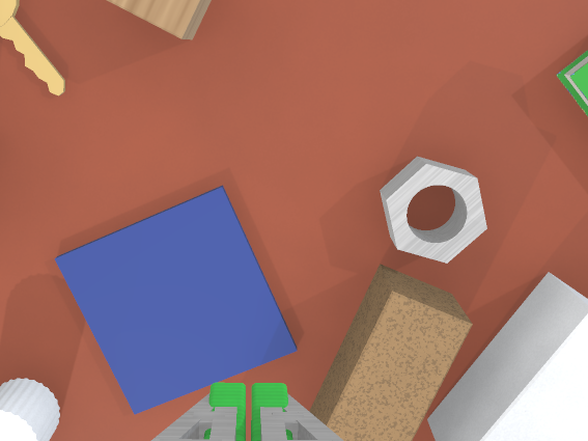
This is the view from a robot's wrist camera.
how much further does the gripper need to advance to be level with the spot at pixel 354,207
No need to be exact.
16 cm along the approach axis.

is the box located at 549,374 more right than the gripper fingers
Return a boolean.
true

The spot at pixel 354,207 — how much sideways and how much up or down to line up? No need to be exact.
4 cm to the right and 1 cm up to line up with the spot at pixel 354,207.

